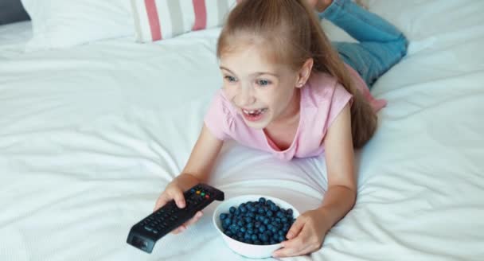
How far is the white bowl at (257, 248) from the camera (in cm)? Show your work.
Opposite edges: (212, 215), (299, 215)
Physical span ≈ 13.9 cm
Apparent span = 299 − 212 = 87 px
Focal length ≈ 480 px
Distance = focal length × physical span / apparent span = 480 × 13.9 / 87 = 76.7 cm
